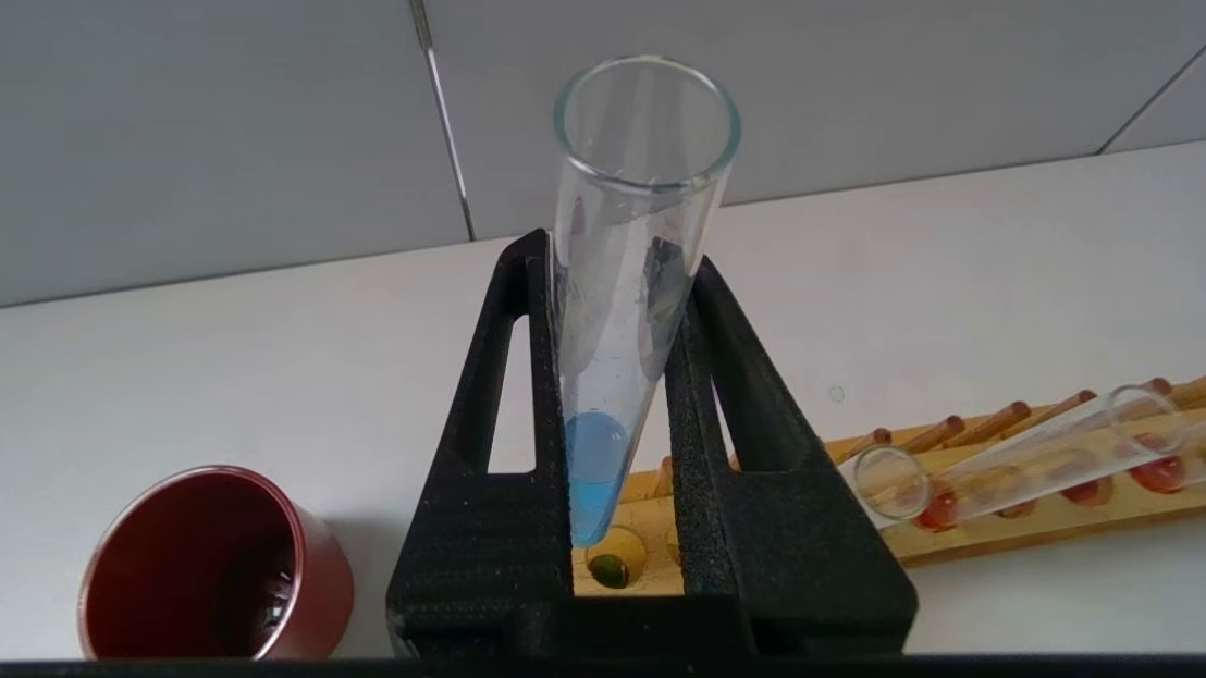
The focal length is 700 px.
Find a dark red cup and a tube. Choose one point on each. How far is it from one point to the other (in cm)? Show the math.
Dark red cup: at (217, 578), depth ≈ 33.1 cm
Tube: at (1121, 429), depth ≈ 28.2 cm
Difference in the image plane ≈ 39.8 cm
Depth difference = 33.1 - 28.2 = 4.9 cm
Total distance = √(difference in the image plane² + depth difference²) = √(39.8² + 4.9²) = 40.1 cm
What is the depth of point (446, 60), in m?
0.309
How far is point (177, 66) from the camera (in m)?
0.291
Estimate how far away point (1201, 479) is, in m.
0.273
